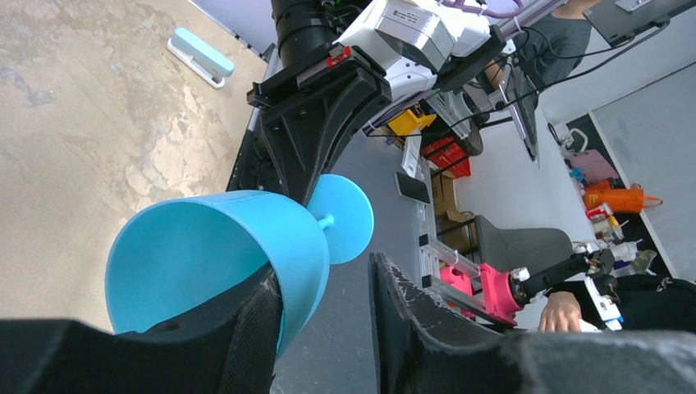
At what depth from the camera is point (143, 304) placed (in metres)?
0.14

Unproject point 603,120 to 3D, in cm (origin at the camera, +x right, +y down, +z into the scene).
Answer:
(198.0, -63.3, 276.1)

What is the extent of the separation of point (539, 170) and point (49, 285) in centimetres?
290.2

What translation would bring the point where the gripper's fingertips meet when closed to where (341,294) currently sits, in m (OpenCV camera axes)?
(-0.015, 0.145, 0.490)

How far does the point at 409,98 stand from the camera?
844 mm

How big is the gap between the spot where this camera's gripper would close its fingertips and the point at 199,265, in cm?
6.6

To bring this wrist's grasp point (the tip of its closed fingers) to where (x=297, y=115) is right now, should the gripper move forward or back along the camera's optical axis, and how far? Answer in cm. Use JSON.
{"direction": "forward", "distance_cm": 13.2}

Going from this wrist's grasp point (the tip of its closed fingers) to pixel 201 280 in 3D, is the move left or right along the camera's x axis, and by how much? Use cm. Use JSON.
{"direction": "left", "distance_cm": 6.3}

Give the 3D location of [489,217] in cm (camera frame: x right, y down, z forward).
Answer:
(107.7, 13.2, 278.5)

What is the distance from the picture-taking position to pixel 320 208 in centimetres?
28.3

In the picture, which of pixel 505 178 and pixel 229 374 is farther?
pixel 505 178

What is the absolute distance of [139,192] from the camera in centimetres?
45.7

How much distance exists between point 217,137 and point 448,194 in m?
2.54

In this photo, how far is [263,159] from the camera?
0.62 meters

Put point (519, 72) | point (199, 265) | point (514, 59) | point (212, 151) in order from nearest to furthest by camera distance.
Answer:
point (199, 265) → point (212, 151) → point (514, 59) → point (519, 72)

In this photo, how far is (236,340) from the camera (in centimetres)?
7.7

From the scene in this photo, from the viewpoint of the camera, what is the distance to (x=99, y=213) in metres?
0.41

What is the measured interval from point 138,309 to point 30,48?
481 mm

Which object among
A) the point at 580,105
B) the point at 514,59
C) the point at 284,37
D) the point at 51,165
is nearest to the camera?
the point at 284,37

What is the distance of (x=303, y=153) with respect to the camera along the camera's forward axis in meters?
0.28

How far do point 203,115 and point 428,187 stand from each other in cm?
68.1

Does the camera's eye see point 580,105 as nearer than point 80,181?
No

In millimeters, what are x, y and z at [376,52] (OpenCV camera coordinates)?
(17, -106, 253)

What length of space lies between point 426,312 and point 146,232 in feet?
0.40

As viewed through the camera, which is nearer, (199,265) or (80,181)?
(199,265)

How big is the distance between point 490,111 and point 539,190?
2016mm

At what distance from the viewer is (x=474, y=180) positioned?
301.8 cm
